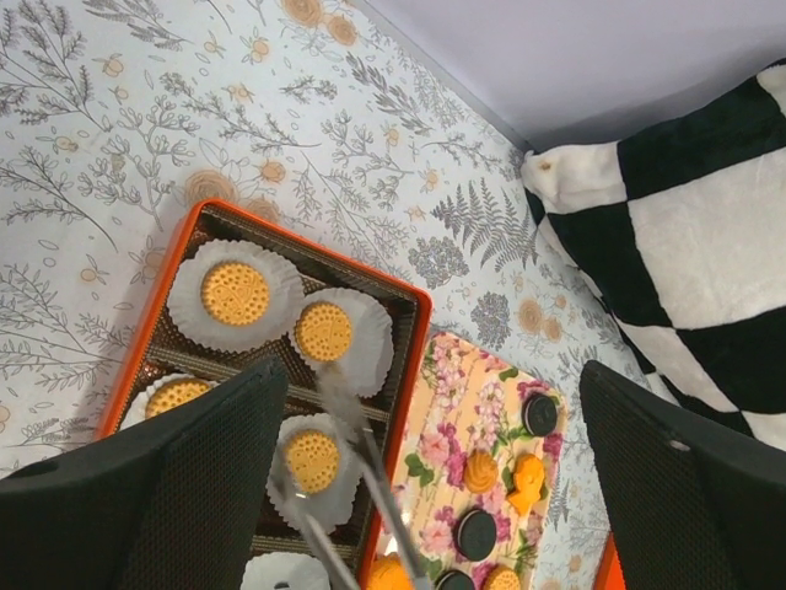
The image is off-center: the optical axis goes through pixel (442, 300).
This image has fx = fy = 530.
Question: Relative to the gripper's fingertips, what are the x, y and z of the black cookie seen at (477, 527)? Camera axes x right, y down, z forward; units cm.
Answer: (3.6, 19.9, 35.6)

